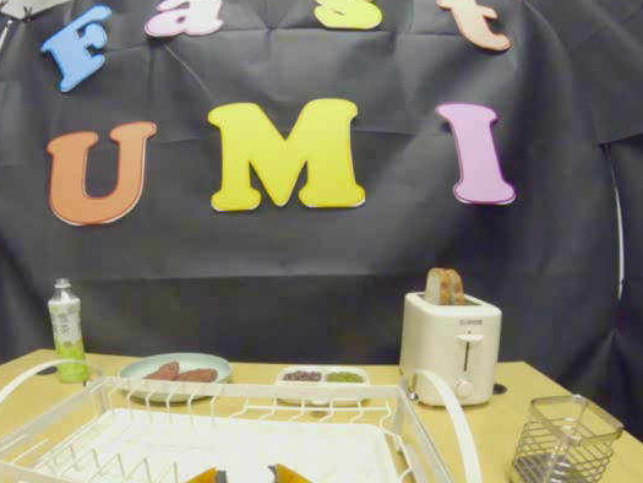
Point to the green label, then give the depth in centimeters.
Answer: (x=66, y=331), 55.5 centimeters
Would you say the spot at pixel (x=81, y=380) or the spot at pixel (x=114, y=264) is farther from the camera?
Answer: the spot at pixel (x=114, y=264)
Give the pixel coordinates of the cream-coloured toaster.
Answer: (x=451, y=347)
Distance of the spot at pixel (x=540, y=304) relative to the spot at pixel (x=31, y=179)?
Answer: roughly 135.0 centimeters
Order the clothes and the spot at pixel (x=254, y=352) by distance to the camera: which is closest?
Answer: This photo doesn't show any clothes.
